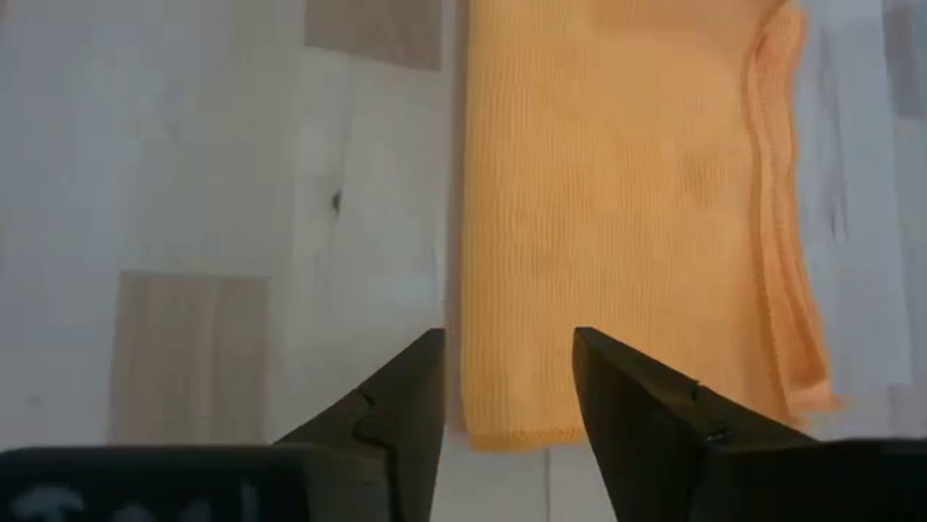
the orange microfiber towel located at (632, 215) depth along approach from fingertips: 9 centimetres
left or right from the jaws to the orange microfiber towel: right
